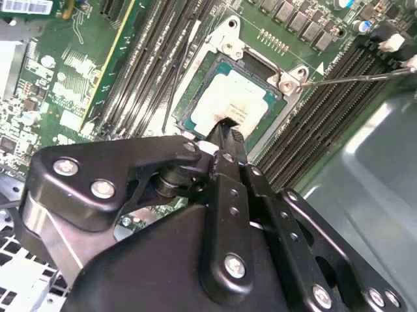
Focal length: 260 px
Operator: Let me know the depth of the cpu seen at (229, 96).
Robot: approximately 18 cm
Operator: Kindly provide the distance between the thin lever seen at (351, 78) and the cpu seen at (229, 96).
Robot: approximately 8 cm
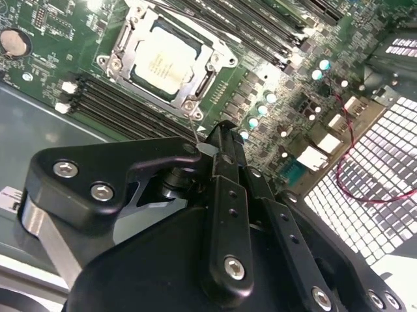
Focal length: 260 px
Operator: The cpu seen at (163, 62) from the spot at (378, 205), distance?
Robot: approximately 19 cm
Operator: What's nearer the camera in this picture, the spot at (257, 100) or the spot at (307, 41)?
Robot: the spot at (307, 41)
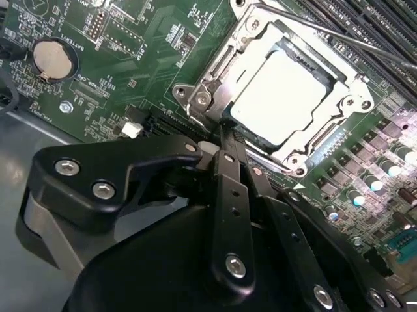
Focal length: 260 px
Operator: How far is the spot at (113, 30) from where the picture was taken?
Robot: approximately 14 cm
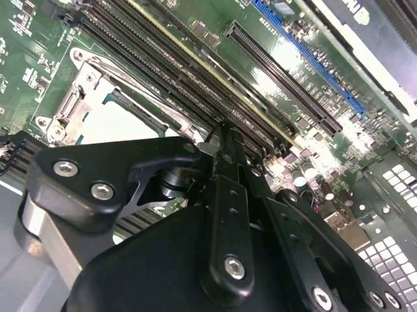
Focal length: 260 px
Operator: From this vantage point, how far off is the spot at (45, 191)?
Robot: approximately 7 cm
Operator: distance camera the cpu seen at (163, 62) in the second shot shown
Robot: approximately 21 cm
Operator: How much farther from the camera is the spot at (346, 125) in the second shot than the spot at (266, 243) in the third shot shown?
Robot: 14 cm
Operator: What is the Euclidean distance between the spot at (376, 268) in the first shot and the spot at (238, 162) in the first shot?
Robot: approximately 9 cm
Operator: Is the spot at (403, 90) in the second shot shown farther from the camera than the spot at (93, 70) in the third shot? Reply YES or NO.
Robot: YES
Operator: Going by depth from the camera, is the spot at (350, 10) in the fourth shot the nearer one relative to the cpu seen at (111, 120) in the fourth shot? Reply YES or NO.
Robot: YES
